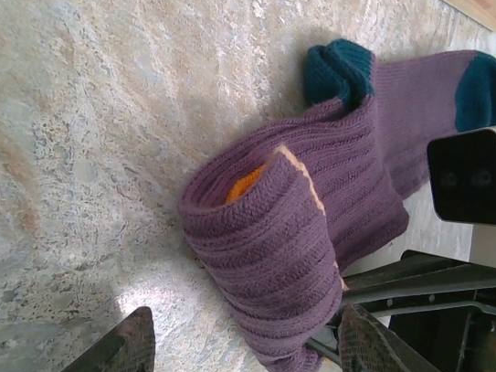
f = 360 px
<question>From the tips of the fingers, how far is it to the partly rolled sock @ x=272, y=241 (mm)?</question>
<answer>23 millimetres</answer>
